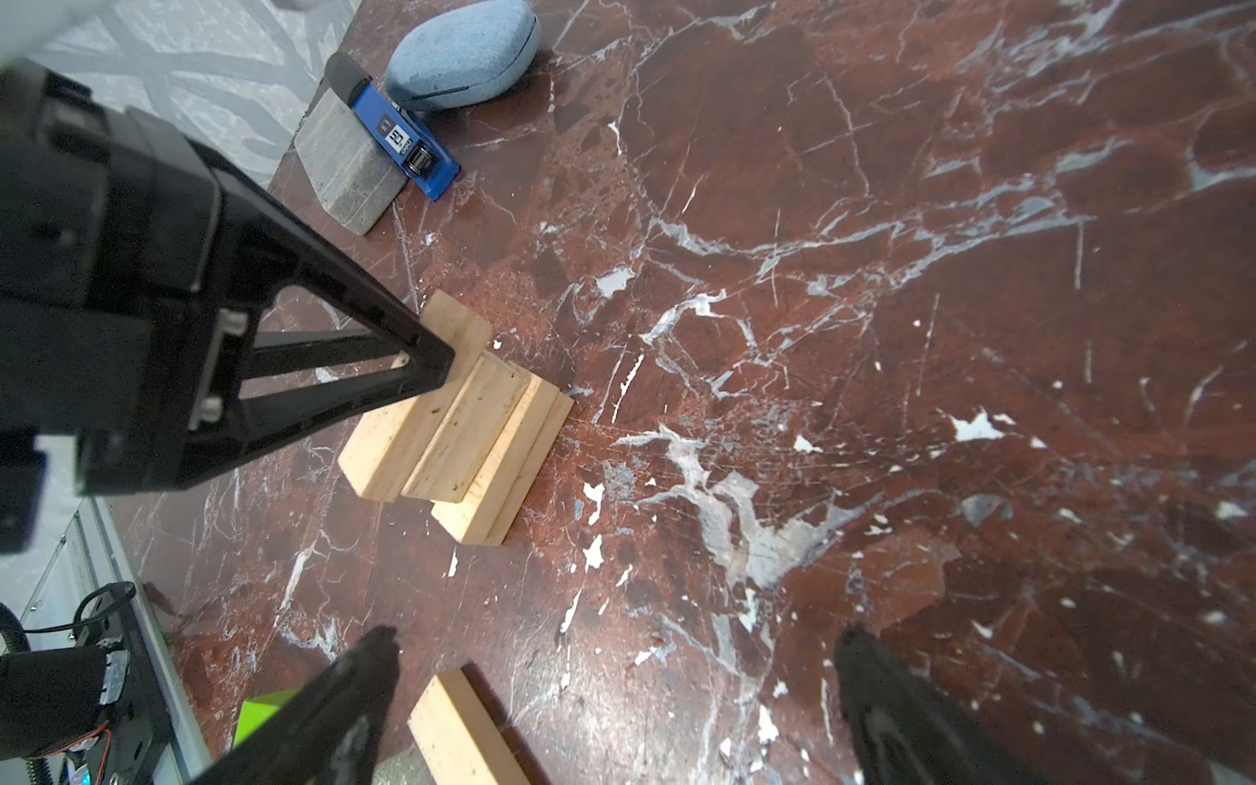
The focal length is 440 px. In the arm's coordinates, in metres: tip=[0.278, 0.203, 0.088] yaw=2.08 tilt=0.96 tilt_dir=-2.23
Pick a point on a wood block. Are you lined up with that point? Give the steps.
Wood block: at (455, 734)
Spot straight below the gripper: (716, 622)
Offset right in the image ≈ -0.109 m
Offset up in the image ≈ -0.041 m
Image right, in the arm's axes = (cos(yaw), sin(yaw)) = (cos(2.08), sin(2.08)) = (-0.487, 0.873)
Image up, in the arm's axes = (-sin(yaw), cos(yaw)) = (-0.873, -0.487)
Move = offset right * image right + offset up * image up = -0.109 * (-0.487, 0.873) + (-0.041) * (-0.873, -0.487) = (0.089, -0.075) m
Goal = tip + move = (0.278, 0.203) + (0.089, -0.075) = (0.367, 0.128) m
Distance to move = sqrt(0.089^2 + (-0.075)^2) = 0.116 m
Lined up (within 0.02 m)? 0.116 >= 0.02, so no
